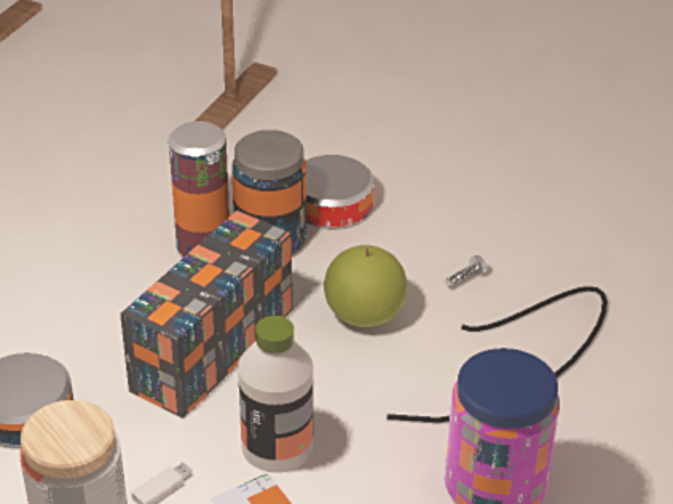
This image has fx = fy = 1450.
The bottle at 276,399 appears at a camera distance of 1.1 m.
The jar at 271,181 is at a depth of 1.3 m.
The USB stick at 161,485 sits 1.2 m from the camera.
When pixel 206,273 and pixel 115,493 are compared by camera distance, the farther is pixel 206,273.
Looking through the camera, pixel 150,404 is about 1.3 m away.
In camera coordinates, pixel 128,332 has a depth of 1.2 m.
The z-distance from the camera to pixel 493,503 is 1.1 m.
